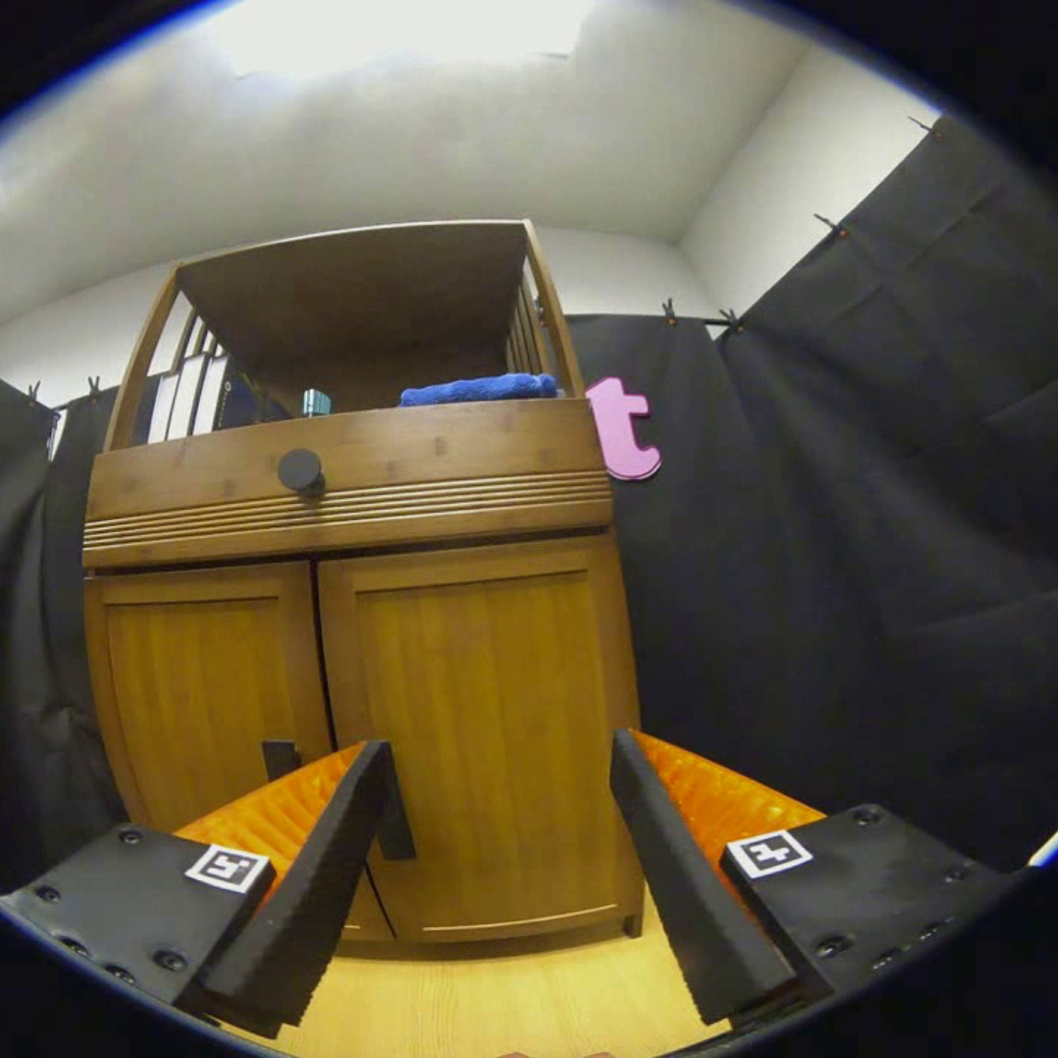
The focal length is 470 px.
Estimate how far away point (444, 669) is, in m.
0.406
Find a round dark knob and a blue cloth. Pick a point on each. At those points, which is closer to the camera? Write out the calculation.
Round dark knob: at (301, 472), depth ≈ 39.3 cm
Blue cloth: at (512, 387), depth ≈ 49.8 cm
Comparison: 39.3 < 49.8
Closer to the camera: round dark knob
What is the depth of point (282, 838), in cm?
8.5
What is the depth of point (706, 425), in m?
1.205
